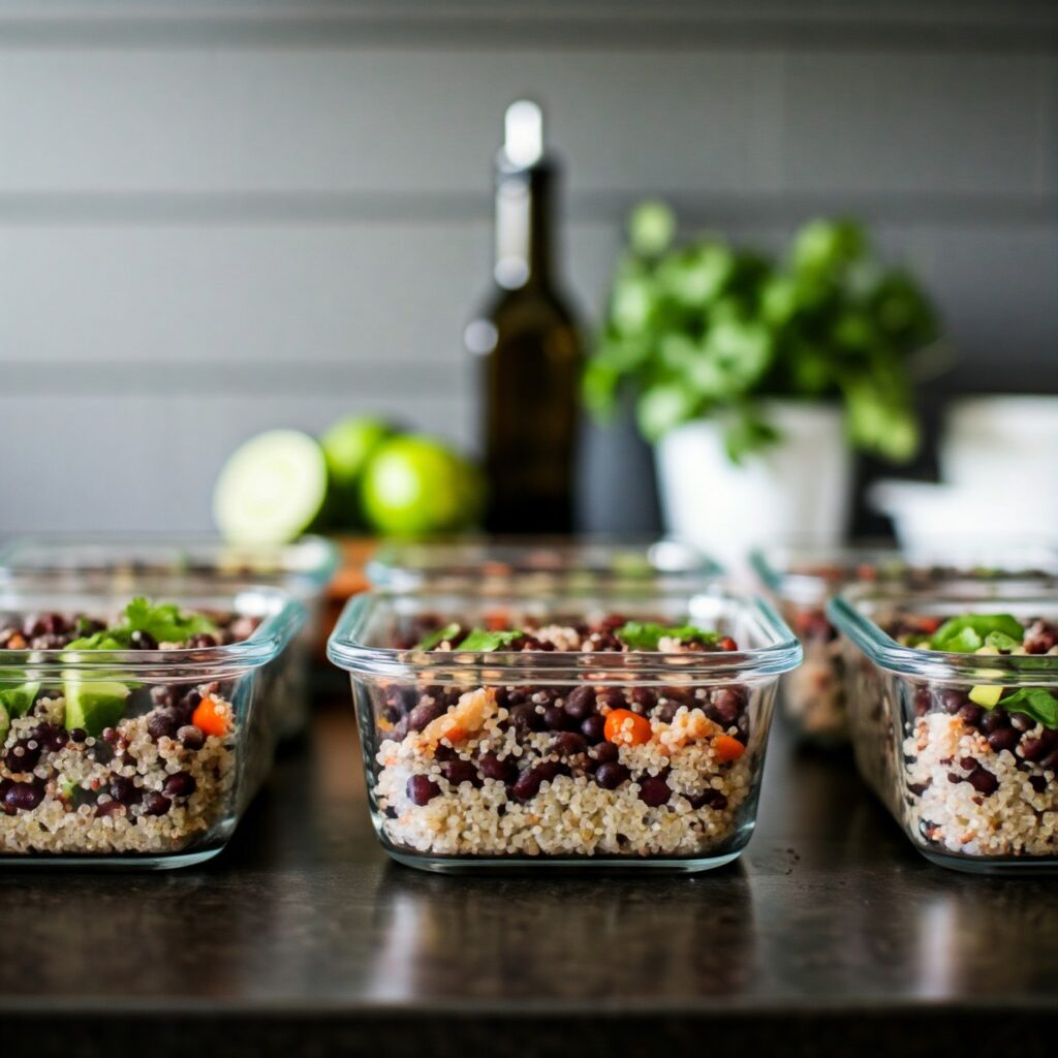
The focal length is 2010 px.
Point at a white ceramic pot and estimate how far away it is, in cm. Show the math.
Pixel: (756, 484)
Edge pixels: (661, 500), (851, 467)
Span in pixels = √((851 - 661)² + (500 - 467)²) = 193 px
True span ≈ 10.4 cm
Depth = focal length · true span / span in pixels = 2010 · 10.4 / 193 = 108.3 cm
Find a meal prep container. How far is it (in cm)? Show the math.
Pixel: (528, 716)
Edge pixels: (360, 729), (766, 736)
Span in pixels = √((766 - 360)² + (736 - 729)²) = 406 px
True span ≈ 14.4 cm
Depth = focal length · true span / span in pixels = 2010 · 14.4 / 406 = 71.3 cm
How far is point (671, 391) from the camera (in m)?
1.066
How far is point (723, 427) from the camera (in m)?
1.056
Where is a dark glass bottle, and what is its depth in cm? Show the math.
Pixel: (527, 348)
Edge pixels: (524, 100), (530, 532)
Span in pixels = √((530 - 524)² + (532 - 100)²) = 432 px
True span ≈ 24.3 cm
Depth = focal length · true span / span in pixels = 2010 · 24.3 / 432 = 113.1 cm
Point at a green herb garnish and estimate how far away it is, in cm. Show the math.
Pixel: (147, 623)
Edge pixels: (69, 645), (207, 617)
Span in pixels = √((207 - 69)² + (645 - 617)²) = 141 px
True span ≈ 5.3 cm
Depth = focal length · true span / span in pixels = 2010 · 5.3 / 141 = 75.6 cm
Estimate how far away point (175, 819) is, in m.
0.710
